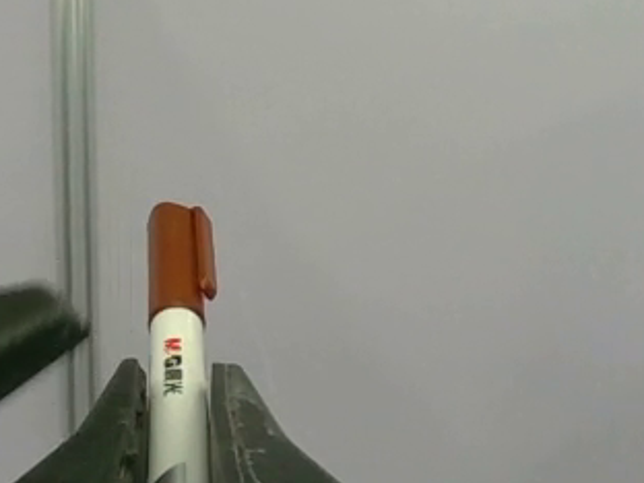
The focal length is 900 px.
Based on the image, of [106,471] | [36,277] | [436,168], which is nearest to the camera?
[106,471]

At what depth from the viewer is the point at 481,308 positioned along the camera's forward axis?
73.1cm

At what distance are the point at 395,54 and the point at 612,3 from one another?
0.165 meters

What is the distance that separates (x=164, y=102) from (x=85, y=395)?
0.985 ft

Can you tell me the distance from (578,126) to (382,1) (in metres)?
0.190

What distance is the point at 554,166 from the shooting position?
27.99 inches

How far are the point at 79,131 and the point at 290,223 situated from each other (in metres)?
0.244

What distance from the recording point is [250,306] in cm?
81.0

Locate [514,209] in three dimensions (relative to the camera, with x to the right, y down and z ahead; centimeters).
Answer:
(14.5, -2.4, 72.2)

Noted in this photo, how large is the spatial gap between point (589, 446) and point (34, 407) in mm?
492

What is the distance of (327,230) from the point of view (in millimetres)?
782

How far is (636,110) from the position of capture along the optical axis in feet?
2.264

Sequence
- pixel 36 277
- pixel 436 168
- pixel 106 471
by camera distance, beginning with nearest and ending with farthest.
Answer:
pixel 106 471 < pixel 436 168 < pixel 36 277

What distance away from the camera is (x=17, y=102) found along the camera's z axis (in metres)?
0.822

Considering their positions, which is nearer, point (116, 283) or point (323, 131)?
point (323, 131)

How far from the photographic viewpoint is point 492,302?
72.8cm

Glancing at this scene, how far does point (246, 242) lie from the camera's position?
811mm

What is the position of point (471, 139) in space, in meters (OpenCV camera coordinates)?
(0.114, -0.080, 0.734)

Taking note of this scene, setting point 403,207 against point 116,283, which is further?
point 116,283

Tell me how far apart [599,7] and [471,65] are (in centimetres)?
9.9

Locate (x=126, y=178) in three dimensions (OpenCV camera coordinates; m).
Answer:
(-0.193, -0.062, 0.863)

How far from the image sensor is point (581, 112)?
0.705m
